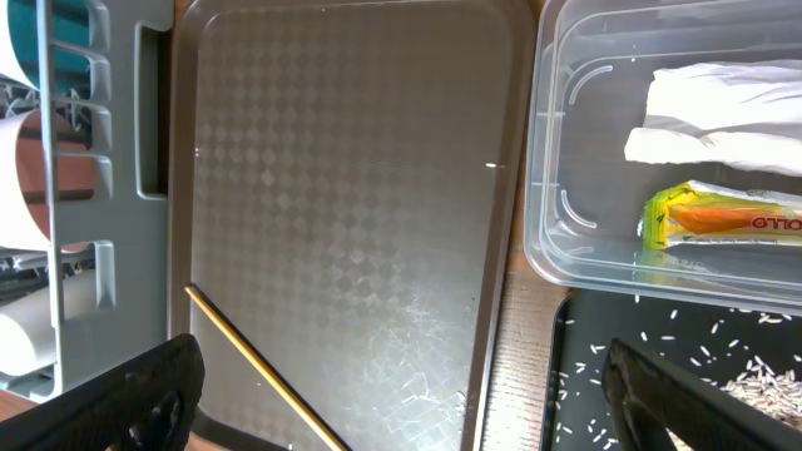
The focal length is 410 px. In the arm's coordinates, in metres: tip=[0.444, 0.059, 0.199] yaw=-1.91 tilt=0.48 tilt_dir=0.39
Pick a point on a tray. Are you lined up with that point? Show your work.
Tray: pixel (348, 102)
Where the gripper would land: (493, 252)
Offset right in the picture ≈ -0.111 m
Offset up in the picture ≈ 0.111 m
Picture right, in the arm's axes = (cos(yaw), sin(yaw)) = (cos(-1.91), sin(-1.91)) = (-0.333, -0.943)
Picture up, in the arm's axes = (-sin(yaw), cos(yaw)) = (0.943, -0.333)
Move = offset right × picture right + offset up × picture up = -0.111 × (-0.333, -0.943) + 0.111 × (0.943, -0.333) = (0.142, 0.068) m
New position = tip + move = (0.444, 0.059) + (0.142, 0.068) = (0.586, 0.127) m
Length of the move = √(0.142² + 0.068²) = 0.157 m
Lined up (within 0.02 m)? 0.157 ≥ 0.02, so no
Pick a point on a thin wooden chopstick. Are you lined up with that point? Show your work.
Thin wooden chopstick: pixel (321, 431)
Where the gripper would land: (493, 252)
Offset right in the picture ≈ -0.142 m
Offset up in the picture ≈ -0.165 m
Picture right, in the arm's axes = (cos(yaw), sin(yaw)) = (cos(-1.91), sin(-1.91)) = (-0.333, -0.943)
Picture up, in the arm's axes = (-sin(yaw), cos(yaw)) = (0.943, -0.333)
Move = offset right × picture right + offset up × picture up = -0.142 × (-0.333, -0.943) + (-0.165) × (0.943, -0.333) = (-0.108, 0.189) m
New position = tip + move = (0.444, 0.059) + (-0.108, 0.189) = (0.336, 0.248) m
Length of the move = √((-0.108)² + 0.189²) = 0.218 m
Lined up (within 0.02 m)? 0.218 ≥ 0.02, so no
